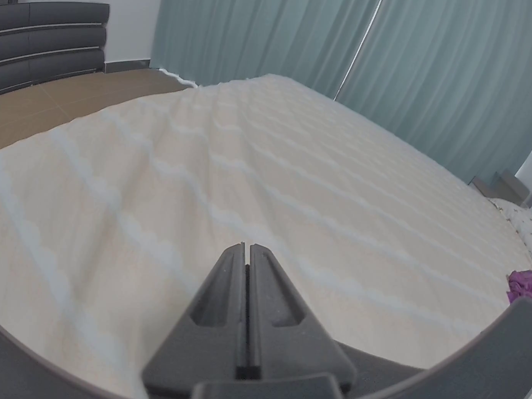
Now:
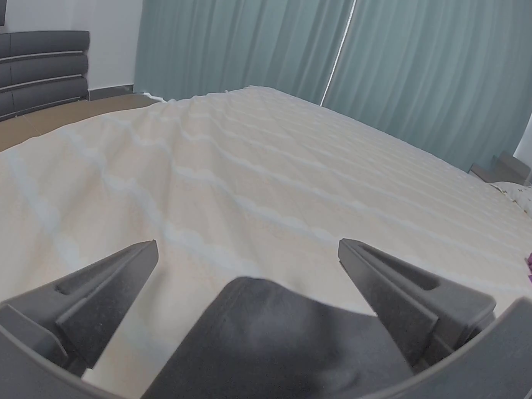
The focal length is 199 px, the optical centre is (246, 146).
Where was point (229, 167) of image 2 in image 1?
[258, 158]
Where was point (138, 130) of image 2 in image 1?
[175, 116]
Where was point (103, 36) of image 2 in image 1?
[123, 10]
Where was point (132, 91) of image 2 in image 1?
[148, 66]
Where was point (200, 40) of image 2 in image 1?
[221, 20]
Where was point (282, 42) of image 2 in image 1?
[303, 32]
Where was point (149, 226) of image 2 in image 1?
[198, 207]
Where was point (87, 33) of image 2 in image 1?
[107, 6]
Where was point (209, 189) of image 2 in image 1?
[243, 177]
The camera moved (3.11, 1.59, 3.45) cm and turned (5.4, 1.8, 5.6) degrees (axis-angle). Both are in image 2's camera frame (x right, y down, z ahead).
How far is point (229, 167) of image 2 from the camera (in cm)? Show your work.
Same point in image 1: (258, 158)
Lens distortion: small
With the camera's turn undone = (258, 158) rotated by (-5.4, -1.8, -5.6) degrees = (254, 176)
Disparity in x = 254 - 229 = 25 px
Pixels from centre = 254 - 246 = 8 px
Depth = (focal length × move right - pixels from centre × move ahead) / disparity = (199 × 3.11 - 8 × 3.45) / 25 = (618.89 - 27.6) / 25 = 591.29 / 25 = 23.7 cm
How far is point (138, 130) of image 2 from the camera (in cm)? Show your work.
Same point in image 1: (175, 116)
Lens distortion: too large to triangulate
Depth by eye ≈ 26.1 cm
